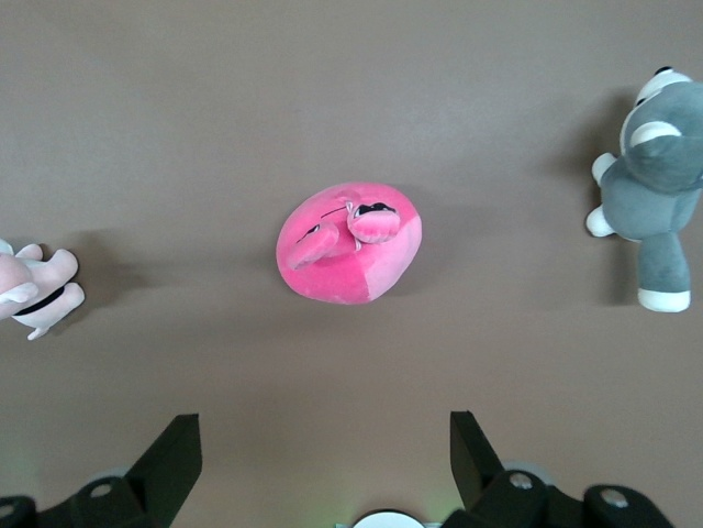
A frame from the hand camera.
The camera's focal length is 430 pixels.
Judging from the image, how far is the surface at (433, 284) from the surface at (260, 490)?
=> 0.453 m
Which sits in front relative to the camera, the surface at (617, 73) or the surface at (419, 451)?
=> the surface at (617, 73)
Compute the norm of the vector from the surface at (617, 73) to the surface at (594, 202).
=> 0.169 m
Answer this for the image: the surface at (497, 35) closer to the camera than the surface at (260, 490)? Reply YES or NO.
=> YES
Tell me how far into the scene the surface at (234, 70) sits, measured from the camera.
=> 0.585 m
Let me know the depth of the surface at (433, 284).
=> 0.624 m
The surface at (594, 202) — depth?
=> 0.585 m
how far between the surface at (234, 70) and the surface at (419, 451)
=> 0.634 m
